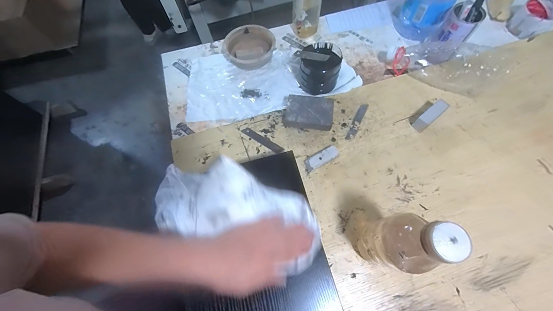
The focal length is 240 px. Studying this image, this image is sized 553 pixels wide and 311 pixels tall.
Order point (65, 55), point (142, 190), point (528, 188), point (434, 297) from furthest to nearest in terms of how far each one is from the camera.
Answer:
point (65, 55) → point (142, 190) → point (528, 188) → point (434, 297)

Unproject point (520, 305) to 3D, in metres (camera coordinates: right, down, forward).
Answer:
(0.395, 0.243, 0.390)

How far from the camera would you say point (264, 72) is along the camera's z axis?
0.619 meters

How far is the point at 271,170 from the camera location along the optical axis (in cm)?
44.2

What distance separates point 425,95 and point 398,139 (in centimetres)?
13.7

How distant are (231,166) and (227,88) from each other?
0.279m

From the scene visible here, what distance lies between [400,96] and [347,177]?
0.776ft

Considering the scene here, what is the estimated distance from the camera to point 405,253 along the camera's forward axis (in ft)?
0.920

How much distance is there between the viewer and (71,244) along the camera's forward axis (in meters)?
0.299

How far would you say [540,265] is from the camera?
41.1 centimetres

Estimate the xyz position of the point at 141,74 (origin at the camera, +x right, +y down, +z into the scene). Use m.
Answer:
(-1.065, -0.638, 1.909)

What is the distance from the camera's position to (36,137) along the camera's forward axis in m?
1.666

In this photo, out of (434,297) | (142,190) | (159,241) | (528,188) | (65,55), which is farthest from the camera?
(65,55)

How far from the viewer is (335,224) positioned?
447mm

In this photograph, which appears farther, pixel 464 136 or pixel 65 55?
pixel 65 55

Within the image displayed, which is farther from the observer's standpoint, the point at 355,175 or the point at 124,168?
the point at 124,168

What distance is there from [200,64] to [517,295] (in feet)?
2.589

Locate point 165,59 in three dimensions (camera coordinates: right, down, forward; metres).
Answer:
(-0.303, -0.263, 0.657)

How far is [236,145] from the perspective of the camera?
0.526 meters

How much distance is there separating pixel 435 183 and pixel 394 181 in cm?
7.7

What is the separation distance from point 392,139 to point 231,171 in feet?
1.139

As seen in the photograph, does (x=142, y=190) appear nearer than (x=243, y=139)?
No

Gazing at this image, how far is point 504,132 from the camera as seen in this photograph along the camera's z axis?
0.506m
